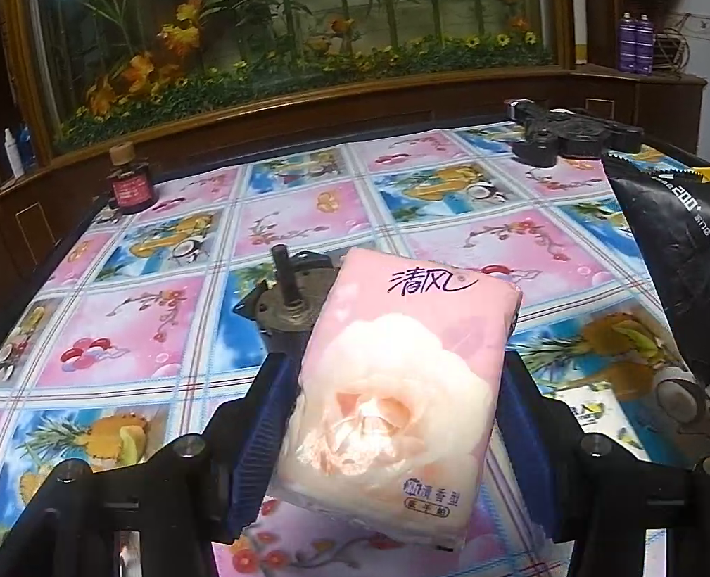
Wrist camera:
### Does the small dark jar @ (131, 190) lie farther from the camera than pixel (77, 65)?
No.

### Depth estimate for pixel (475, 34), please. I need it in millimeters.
Around 1219 mm.

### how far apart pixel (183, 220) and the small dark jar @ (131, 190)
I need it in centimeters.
About 11.5 cm, straight-line.

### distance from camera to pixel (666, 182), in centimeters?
I'd say 13.0 cm.

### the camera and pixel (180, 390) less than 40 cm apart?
Yes.

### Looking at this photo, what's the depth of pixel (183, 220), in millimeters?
Roughly 460 mm.

